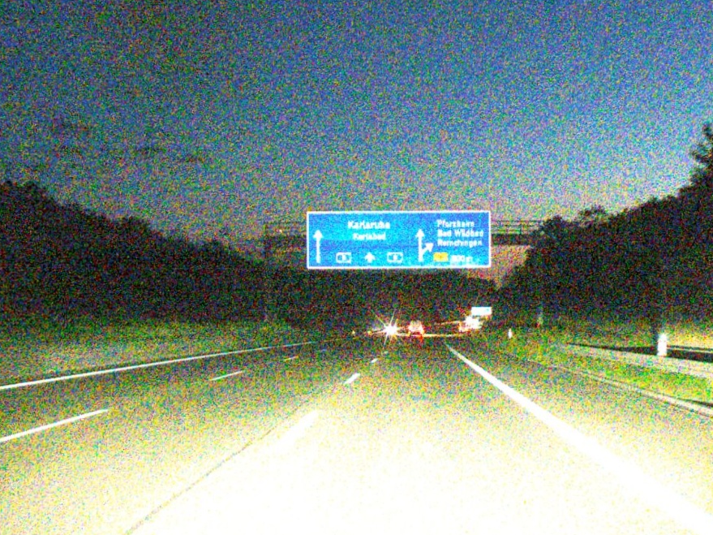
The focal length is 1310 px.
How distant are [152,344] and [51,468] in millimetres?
36767

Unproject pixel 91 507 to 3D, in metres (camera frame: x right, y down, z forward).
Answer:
(-2.18, 1.89, 10.87)

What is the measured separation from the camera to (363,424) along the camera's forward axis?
19.7 m

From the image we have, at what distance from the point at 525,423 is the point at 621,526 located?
415 inches

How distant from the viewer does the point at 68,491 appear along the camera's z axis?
11.8 metres

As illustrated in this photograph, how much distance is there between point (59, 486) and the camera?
12.3 m

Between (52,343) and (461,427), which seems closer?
(461,427)

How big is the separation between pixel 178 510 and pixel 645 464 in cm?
594

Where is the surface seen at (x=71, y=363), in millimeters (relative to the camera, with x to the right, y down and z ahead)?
(-8199, 2642, 38273)

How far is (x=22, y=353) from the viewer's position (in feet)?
111

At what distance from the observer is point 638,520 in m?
10.2

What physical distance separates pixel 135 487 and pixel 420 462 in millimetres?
3690

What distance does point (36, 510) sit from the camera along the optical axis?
1066cm

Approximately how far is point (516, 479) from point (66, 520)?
4775 millimetres

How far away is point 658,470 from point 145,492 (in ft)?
18.2

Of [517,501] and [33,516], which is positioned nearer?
[33,516]

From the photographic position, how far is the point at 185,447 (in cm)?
1597

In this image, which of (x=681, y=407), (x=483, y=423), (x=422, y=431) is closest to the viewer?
(x=422, y=431)

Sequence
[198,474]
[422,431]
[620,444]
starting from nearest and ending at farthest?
[198,474]
[620,444]
[422,431]

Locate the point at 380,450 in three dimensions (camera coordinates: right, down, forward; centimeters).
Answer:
(30, 213, 1600)

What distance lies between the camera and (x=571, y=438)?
17791mm

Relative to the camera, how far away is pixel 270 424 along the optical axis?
1928cm
